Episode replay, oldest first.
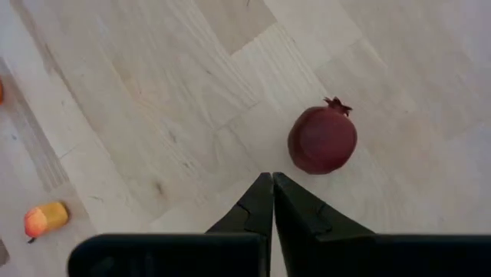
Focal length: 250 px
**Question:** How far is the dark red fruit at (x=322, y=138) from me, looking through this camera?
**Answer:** Around 15 cm.

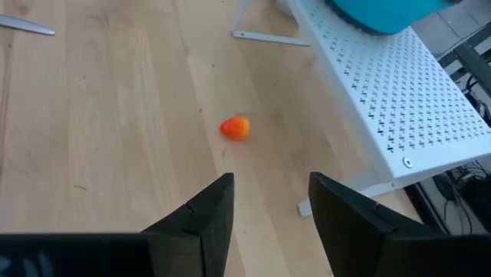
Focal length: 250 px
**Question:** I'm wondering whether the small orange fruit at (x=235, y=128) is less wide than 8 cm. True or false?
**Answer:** True.

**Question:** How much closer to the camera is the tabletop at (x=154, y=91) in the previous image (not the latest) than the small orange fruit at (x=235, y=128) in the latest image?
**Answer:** 8 cm.

